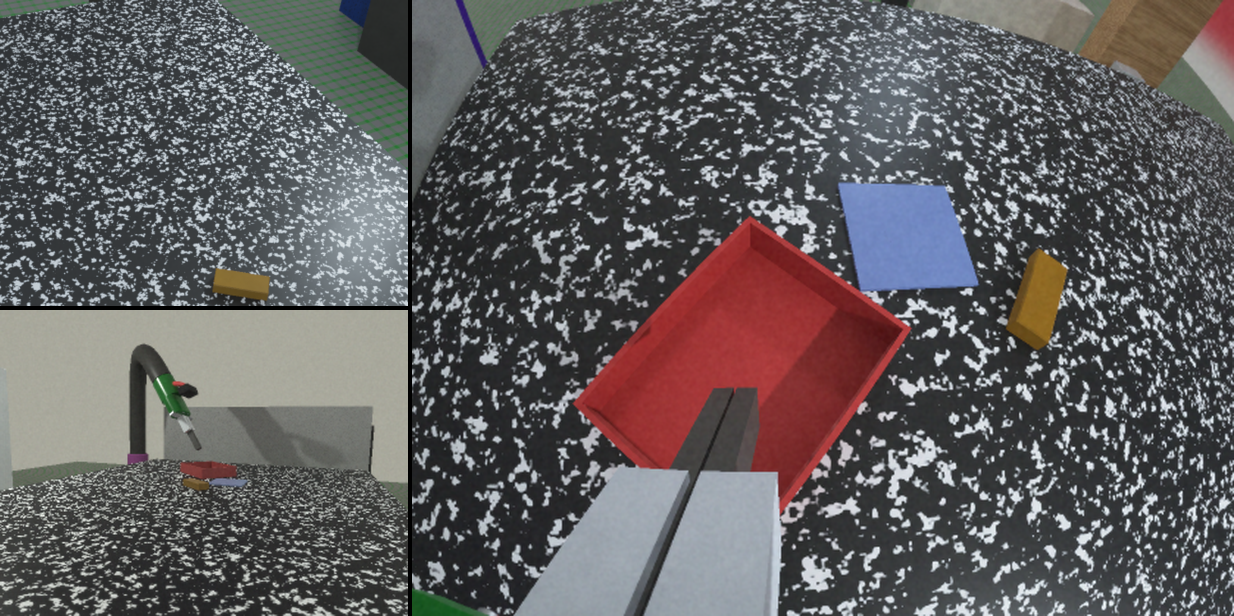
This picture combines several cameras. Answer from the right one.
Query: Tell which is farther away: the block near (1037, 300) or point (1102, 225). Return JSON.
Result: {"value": "point (1102, 225)"}
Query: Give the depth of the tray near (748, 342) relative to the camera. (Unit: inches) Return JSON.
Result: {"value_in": 9.6}
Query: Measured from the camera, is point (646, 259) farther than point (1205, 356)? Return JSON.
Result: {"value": false}
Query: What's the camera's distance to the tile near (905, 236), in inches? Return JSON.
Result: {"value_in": 11.6}
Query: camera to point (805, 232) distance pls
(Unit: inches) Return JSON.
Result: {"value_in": 11.3}
